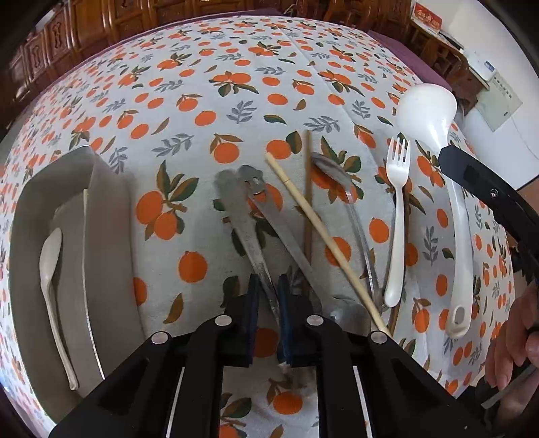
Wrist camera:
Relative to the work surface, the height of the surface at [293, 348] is 58 mm.
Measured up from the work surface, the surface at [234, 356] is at 58 mm.
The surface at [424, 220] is 0 mm above the work surface.
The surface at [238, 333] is 51 mm above the work surface.
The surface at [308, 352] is 60 mm above the work surface.
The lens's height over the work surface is 135 mm.
